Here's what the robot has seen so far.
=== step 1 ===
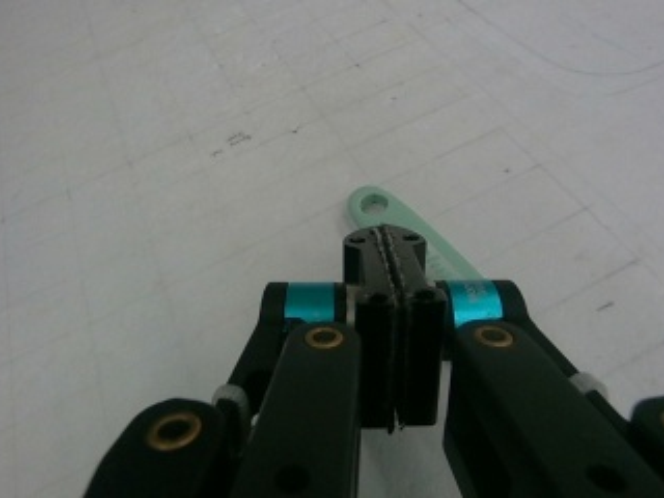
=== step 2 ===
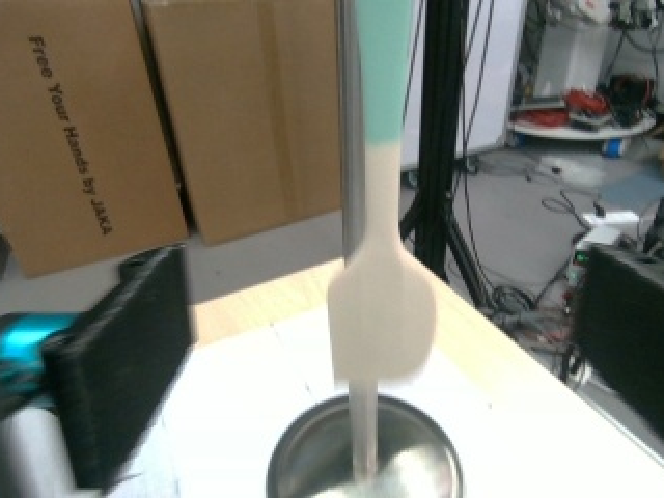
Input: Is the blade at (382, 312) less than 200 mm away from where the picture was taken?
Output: Yes.
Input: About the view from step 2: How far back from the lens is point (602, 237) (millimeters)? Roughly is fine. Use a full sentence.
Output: The camera's distance to point (602, 237) comes out to 1512 mm.
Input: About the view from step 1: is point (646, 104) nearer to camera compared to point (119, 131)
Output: Yes.
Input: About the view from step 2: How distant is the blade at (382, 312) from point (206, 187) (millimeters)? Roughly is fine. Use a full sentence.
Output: In the real scene, point (206, 187) and the blade at (382, 312) are separated by 1730 mm, point to point.
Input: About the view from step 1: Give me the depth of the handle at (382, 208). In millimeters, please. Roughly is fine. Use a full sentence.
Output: The z-distance from the camera to the handle at (382, 208) is 139 mm.
